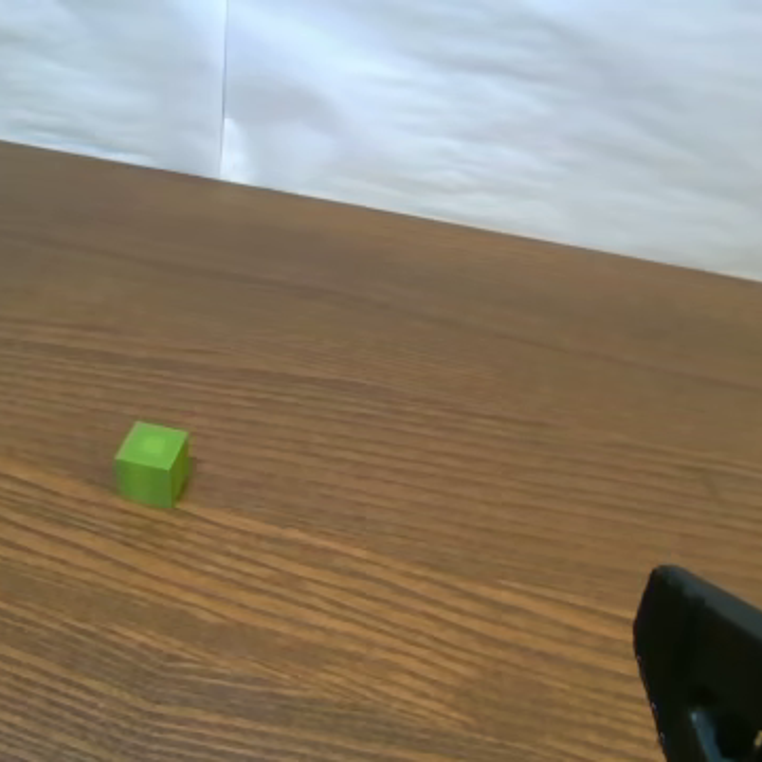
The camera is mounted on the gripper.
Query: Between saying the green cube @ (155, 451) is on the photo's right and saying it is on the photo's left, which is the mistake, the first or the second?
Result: the first
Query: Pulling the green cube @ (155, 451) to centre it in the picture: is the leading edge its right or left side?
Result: right
